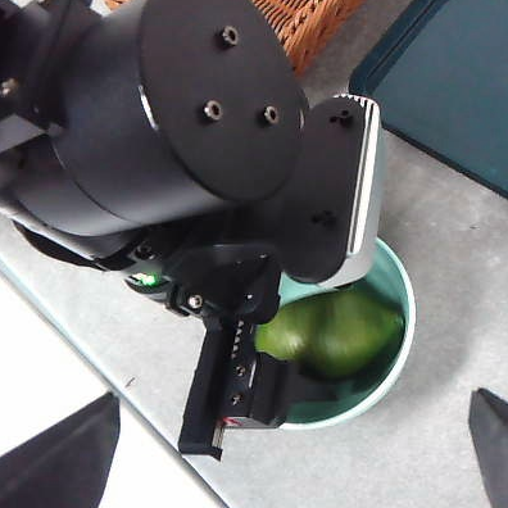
Since the teal bowl at (389, 281) won't move, the basket at (305, 16) must go to the right in the image to meet it.
The vertical direction in the picture that takes the teal bowl at (389, 281) to the basket at (305, 16) is up.
